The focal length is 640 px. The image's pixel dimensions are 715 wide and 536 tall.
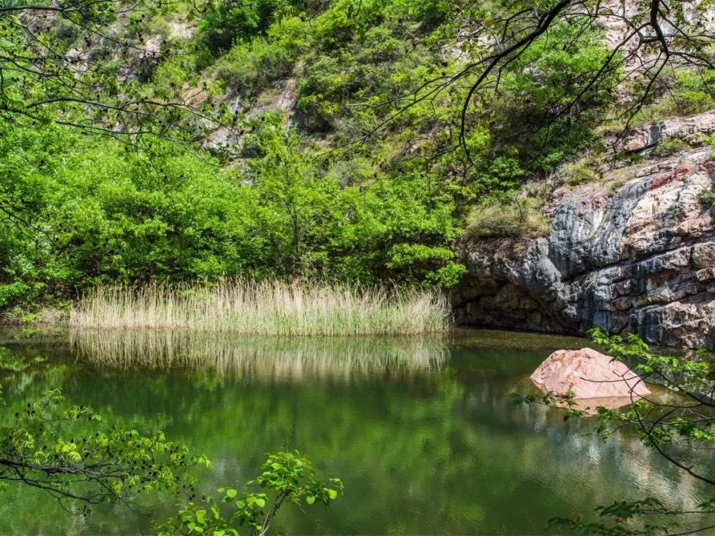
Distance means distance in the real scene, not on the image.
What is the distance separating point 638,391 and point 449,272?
7123 mm

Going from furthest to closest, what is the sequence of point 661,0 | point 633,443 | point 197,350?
1. point 197,350
2. point 633,443
3. point 661,0

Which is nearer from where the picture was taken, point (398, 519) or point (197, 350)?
point (398, 519)

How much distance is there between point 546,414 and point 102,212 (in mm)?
10160

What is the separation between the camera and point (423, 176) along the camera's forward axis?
1271 cm

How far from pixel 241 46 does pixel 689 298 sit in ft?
68.1

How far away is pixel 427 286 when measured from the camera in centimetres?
1438

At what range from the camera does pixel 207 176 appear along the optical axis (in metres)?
14.7

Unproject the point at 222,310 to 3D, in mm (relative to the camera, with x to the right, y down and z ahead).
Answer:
(-2620, 830, 12383)

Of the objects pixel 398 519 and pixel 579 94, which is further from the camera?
pixel 398 519

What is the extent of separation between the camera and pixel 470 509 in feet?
13.7

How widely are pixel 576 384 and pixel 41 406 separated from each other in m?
5.70

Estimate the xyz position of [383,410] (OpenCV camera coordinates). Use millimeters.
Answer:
(269, 1492, 6684)

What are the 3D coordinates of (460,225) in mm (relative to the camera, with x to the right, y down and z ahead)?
(2374, -985, 14703)

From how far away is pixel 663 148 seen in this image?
12266mm

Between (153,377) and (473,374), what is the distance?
4200 millimetres

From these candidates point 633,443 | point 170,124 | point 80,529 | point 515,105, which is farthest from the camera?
point 515,105

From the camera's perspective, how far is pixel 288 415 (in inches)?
253

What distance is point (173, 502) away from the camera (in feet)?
13.4

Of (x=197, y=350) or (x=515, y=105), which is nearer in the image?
(x=197, y=350)

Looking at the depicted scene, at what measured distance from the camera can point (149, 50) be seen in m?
3.37

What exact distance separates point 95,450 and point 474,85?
221 cm

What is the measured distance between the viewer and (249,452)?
205 inches
